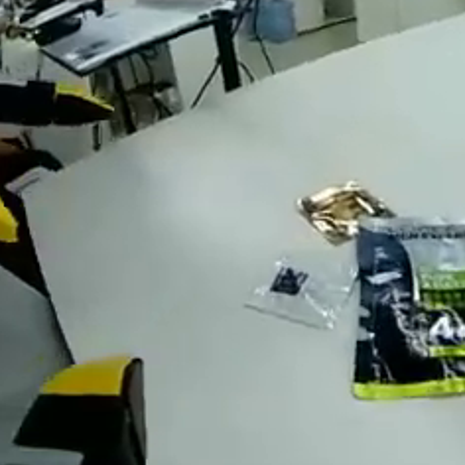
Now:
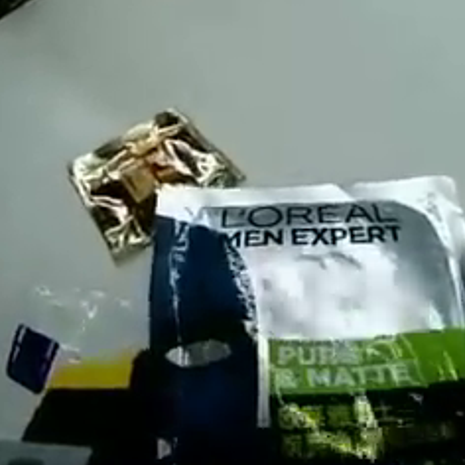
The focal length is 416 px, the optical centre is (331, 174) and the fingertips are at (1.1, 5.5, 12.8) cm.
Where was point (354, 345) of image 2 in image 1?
[451, 273]
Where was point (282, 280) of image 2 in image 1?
[419, 251]
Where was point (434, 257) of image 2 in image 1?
out of view
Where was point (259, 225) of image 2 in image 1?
[406, 232]
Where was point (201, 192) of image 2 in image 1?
[377, 219]
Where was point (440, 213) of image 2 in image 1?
out of view
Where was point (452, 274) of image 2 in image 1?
out of view
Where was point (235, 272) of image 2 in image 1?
[399, 248]
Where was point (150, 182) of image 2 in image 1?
[349, 213]
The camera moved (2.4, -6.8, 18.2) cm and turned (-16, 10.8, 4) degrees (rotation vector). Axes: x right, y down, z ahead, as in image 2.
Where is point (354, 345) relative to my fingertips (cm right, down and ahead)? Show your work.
Same point in image 1: (451, 273)
Lens distortion: significant, but it mostly cancels in the depth
Without the rotation = (451, 273) rotated by (16, -10.8, -4) degrees = (370, 148)
Disparity in y = 148 - 345 = -197 px
Pixels from centre = 148 - 174 = -26 px
Depth = (focal length · move down - pixels from centre · move ahead) / disparity = (416 · (-6.8) - (-26) · 18.2) / (-197) = (-2828.8 - (-473.2)) / (-197) = -2355.6 / (-197) = 12.0 cm
Right of the camera ≈ 0.7 cm
Down from the camera ≈ 5.3 cm
From the fingertips = (right, down, depth) - fingertips = (0.7, 5.3, 12.0) - (1.1, 5.5, 12.8) = (-0.4, -0.2, -0.8) cm
Would the fingertips close on that exact spot? yes
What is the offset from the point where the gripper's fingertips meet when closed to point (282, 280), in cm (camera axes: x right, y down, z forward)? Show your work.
Same point in image 1: (419, 251)
Lens distortion: small
Without the rotation = (419, 251) rotated by (16, -10.8, -4) degrees = (339, 130)
Disparity in y = 130 - 280 = -150 px
Pixels from centre = 130 - 174 = -44 px
Depth = (focal length · move down - pixels from centre · move ahead) / disparity = (416 · (-6.8) - (-44) · 18.2) / (-150) = (-2828.8 - (-800.8)) / (-150) = -2028 / (-150) = 13.5 cm
Right of the camera ≈ -1.6 cm
Down from the camera ≈ 3.6 cm
From the fingertips = (right, down, depth) - fingertips = (-1.6, 3.6, 13.5) - (1.1, 5.5, 12.8) = (-2.7, -1.9, 0.7) cm
Would the fingertips close on that exact spot? no
